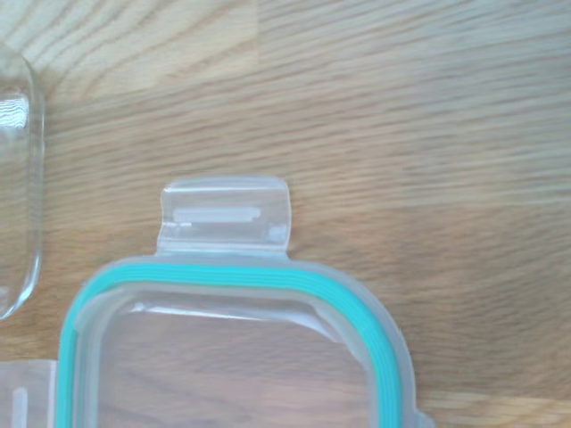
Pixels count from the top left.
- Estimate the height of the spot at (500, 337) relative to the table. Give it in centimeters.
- 0.0 centimeters.
